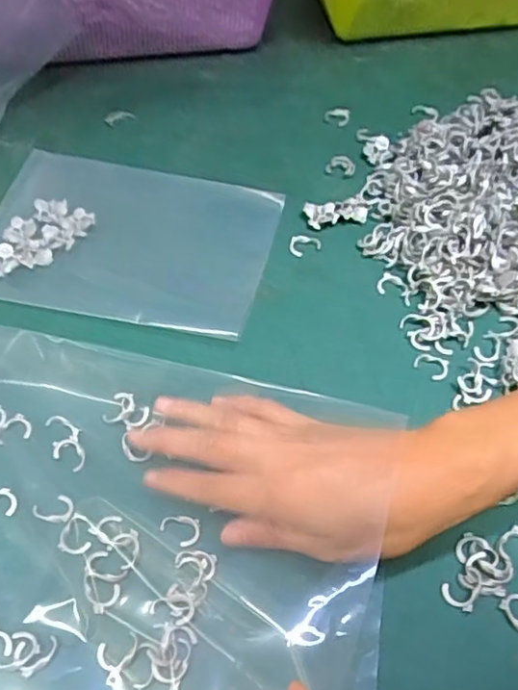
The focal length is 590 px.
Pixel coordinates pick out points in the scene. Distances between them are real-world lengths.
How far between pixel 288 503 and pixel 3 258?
0.28 m

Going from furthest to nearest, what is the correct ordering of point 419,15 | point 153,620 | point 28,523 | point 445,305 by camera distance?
point 419,15 > point 445,305 > point 28,523 > point 153,620

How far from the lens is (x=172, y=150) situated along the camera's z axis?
0.51 meters

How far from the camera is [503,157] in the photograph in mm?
478

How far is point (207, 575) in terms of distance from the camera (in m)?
0.28

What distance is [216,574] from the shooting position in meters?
0.28

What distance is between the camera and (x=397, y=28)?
634 mm

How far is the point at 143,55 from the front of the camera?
1.937ft

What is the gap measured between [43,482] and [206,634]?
0.12 m

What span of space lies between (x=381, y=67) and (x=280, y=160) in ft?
0.52

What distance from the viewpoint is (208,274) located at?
43.2cm

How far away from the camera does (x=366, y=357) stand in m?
0.39

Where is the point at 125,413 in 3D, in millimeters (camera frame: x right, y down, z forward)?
(-78, 42, 341)

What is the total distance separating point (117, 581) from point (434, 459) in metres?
0.16

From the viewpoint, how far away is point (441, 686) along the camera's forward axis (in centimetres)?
25.9

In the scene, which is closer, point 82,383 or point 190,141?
point 82,383

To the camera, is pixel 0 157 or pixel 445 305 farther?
pixel 0 157

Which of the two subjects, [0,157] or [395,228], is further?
[0,157]

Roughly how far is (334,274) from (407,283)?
5.0cm

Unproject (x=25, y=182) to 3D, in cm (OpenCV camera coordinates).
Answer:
(-17.8, -11.7, 47.5)

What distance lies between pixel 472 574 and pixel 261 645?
11.4 cm

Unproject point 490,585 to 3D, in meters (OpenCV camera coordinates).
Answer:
(0.117, 0.122, 0.289)

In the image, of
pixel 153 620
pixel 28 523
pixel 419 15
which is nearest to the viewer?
pixel 153 620
